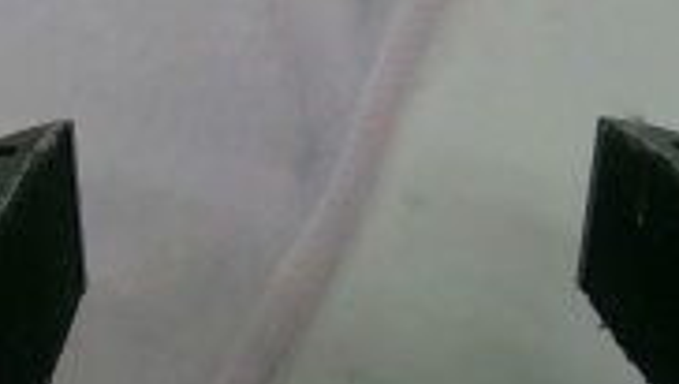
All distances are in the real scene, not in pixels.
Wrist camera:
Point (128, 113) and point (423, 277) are 6 centimetres apart.
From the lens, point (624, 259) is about 10 centimetres away.
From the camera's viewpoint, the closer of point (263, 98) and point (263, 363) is point (263, 363).
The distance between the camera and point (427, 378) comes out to 12 centimetres.
